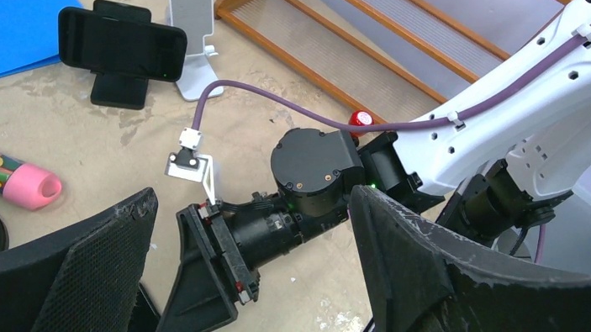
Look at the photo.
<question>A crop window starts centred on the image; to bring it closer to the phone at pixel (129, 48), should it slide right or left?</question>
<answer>Left</answer>
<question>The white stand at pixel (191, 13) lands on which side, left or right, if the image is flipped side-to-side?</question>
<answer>Right</answer>
